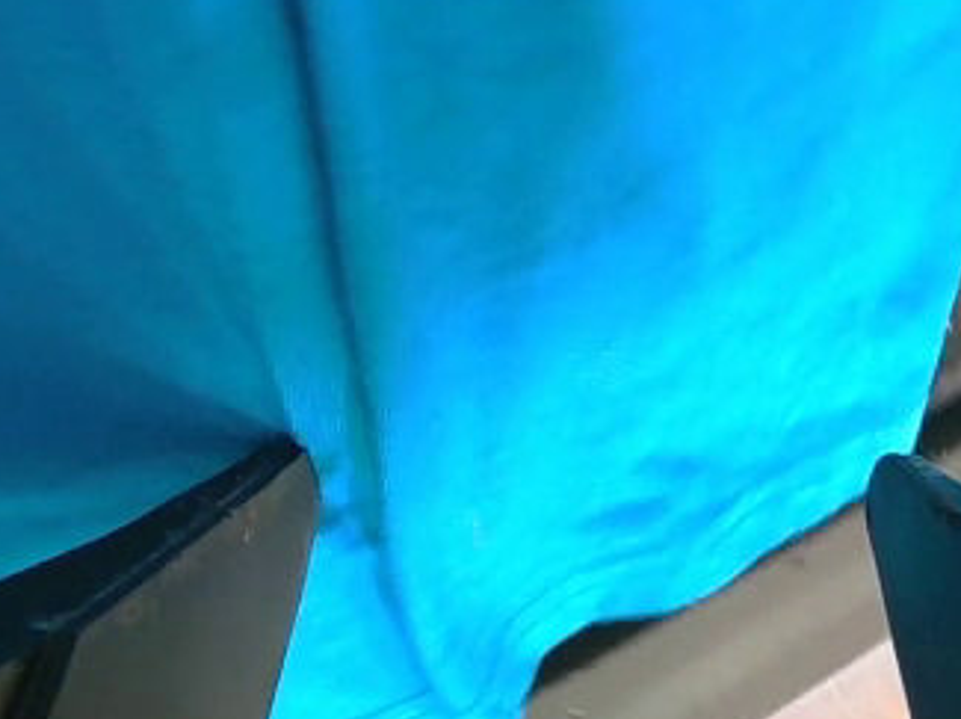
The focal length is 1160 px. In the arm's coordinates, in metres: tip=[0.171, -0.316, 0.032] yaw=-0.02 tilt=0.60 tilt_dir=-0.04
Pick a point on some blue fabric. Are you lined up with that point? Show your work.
Blue fabric: at (450, 45)
Spot straight below the gripper: (503, 374)
Offset right in the image ≈ -0.002 m
Offset up in the image ≈ 0.055 m
Image right, in the arm's axes = (cos(yaw), sin(yaw)) = (cos(-0.02), sin(-0.02)) = (1.000, -0.020)
Image up, in the arm's axes = (-sin(yaw), cos(yaw)) = (0.020, 1.000)
Move = offset right × image right + offset up × image up = -0.002 × (1.000, -0.020) + 0.055 × (0.020, 1.000) = (-0.001, 0.055) m
New position = tip + move = (0.171, -0.316) + (-0.001, 0.055) = (0.170, -0.261) m
Distance to move = √((-0.001)² + 0.055²) = 0.055 m
Lined up (within 0.02 m)? 0.055 ≥ 0.02, so no
